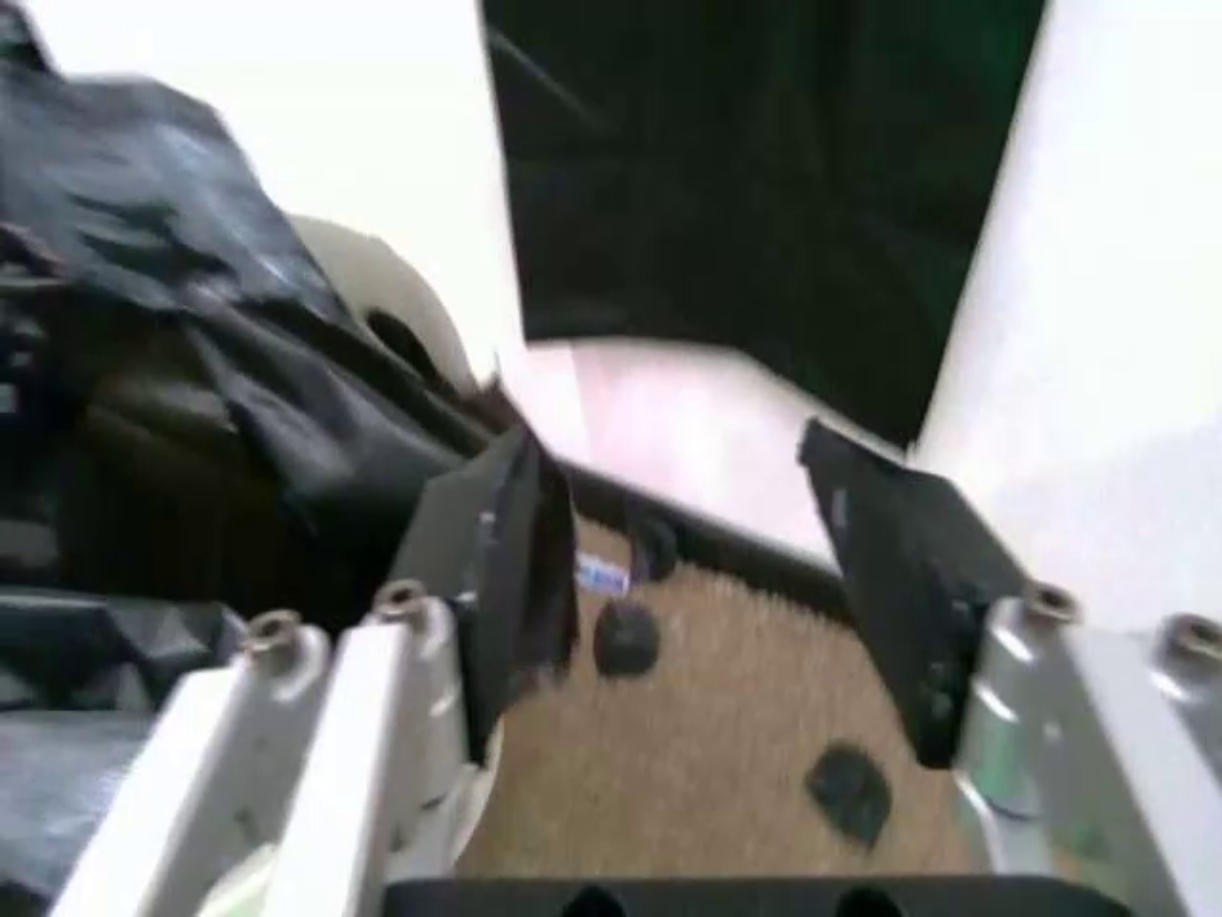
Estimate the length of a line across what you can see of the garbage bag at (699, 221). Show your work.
Real size ≈ 29.9 cm
Endpoints: (514, 221), (980, 221)
Size in pixels = 980 − 514 = 466 px
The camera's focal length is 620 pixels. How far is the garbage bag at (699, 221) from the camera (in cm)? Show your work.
Distance from the camera = focal length × real size ÷ size in pixels = 620 × 29.9 ÷ 466 = 39.8 cm
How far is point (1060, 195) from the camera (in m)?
0.34
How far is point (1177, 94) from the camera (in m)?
0.29
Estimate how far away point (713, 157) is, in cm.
38.4
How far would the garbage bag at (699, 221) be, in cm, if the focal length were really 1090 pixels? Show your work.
Distance from the camera = focal length × real size ÷ size in pixels = 1090 × 29.9 ÷ 466 = 69.9 cm
